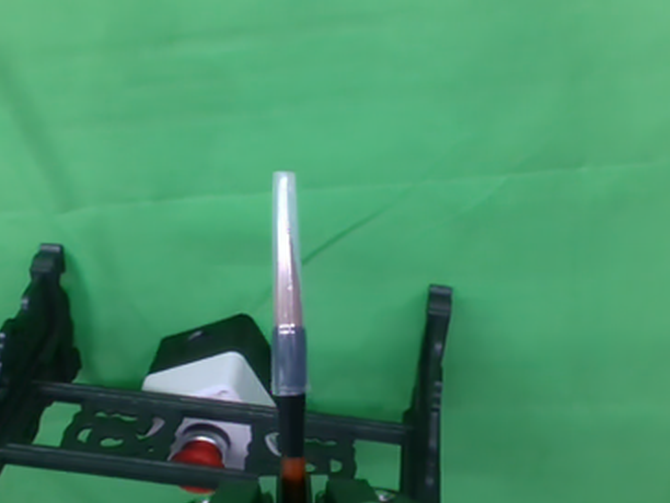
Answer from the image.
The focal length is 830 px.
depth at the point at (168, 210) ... 49.2 cm
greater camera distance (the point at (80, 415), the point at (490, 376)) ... The point at (490, 376)
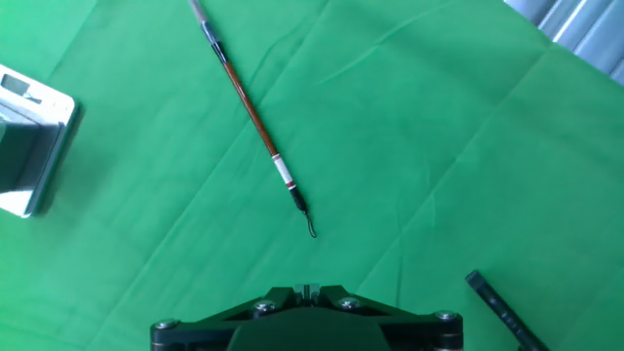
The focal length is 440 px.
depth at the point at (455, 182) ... 41.2 cm
